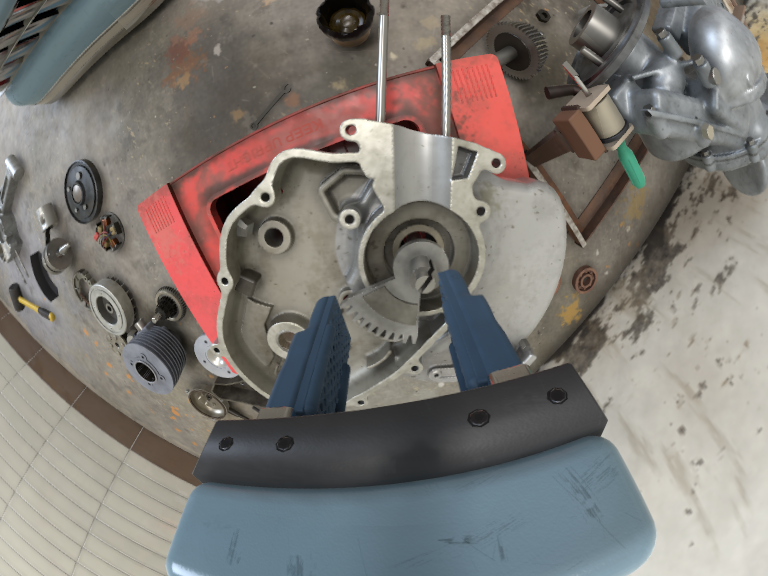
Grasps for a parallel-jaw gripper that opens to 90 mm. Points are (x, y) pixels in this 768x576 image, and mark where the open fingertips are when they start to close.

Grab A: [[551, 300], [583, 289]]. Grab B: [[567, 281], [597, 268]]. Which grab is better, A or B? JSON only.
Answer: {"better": "B", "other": "finger_hits_object"}

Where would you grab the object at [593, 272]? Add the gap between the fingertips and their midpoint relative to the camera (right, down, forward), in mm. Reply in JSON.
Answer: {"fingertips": [[572, 293], [594, 262]], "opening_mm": 82, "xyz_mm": [418, -20, 539]}

